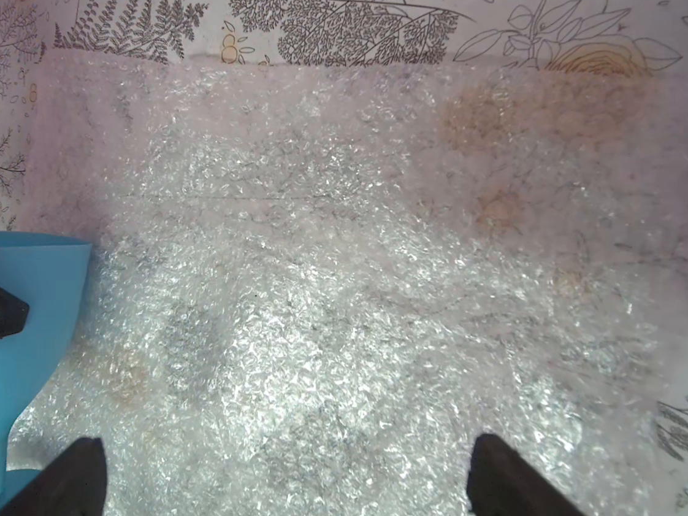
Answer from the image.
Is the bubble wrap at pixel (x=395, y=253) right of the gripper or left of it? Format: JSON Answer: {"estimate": "right"}
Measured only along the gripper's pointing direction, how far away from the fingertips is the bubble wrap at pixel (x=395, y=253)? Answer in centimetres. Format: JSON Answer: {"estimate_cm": 11.2}
